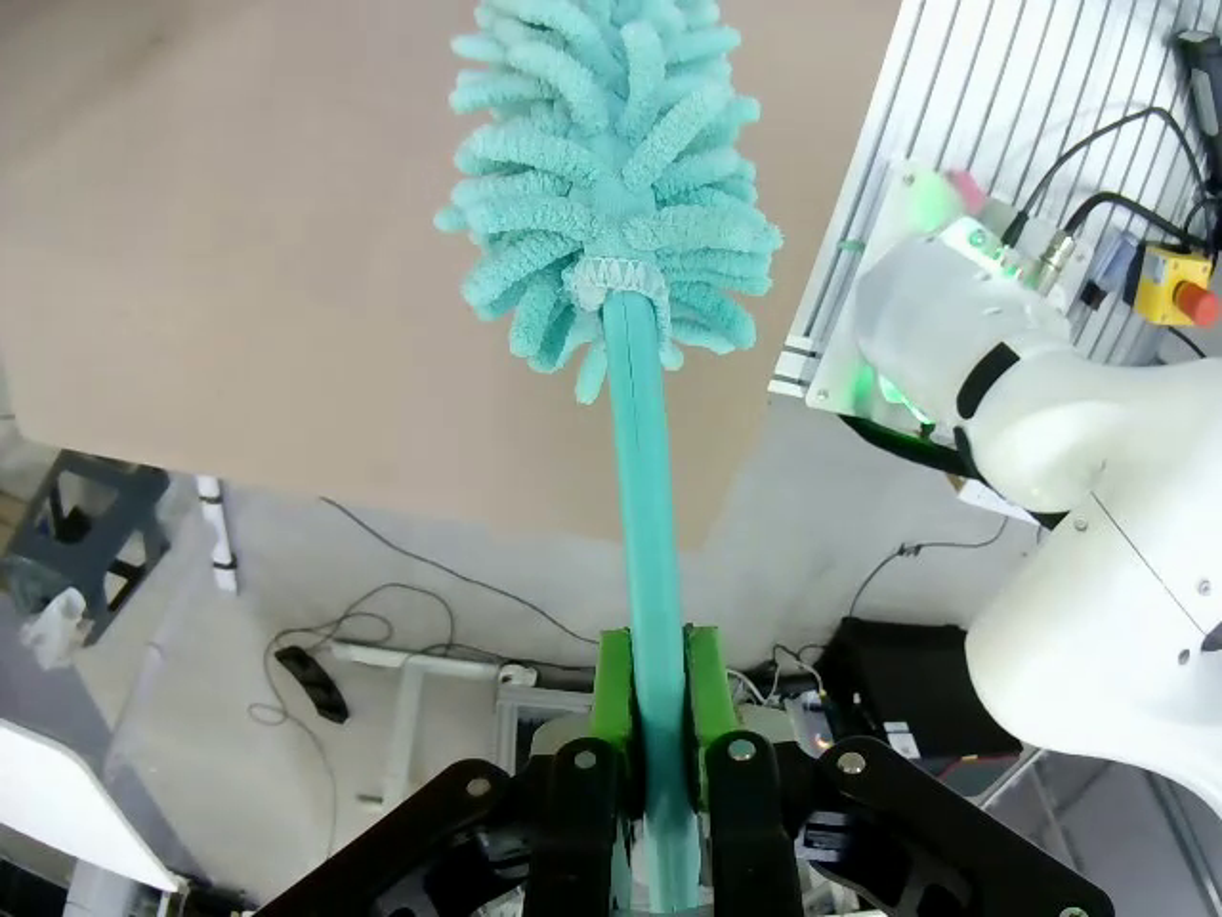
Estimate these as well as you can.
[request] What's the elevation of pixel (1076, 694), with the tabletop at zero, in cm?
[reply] Its height is 25.1 cm.
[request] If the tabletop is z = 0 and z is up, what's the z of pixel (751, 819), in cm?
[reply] It's 35.9 cm up.
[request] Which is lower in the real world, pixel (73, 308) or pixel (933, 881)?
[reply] It's pixel (73, 308).
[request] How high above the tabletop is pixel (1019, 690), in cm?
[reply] It's 23.2 cm up.
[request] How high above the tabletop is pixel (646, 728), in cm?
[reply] Its height is 33.0 cm.
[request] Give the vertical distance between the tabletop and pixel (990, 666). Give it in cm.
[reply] It's 21.1 cm up.
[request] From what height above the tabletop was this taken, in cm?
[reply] The camera is at 39.9 cm.
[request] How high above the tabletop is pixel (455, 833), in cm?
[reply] It's 35.6 cm up.
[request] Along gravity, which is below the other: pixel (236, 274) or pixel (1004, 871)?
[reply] It's pixel (236, 274).
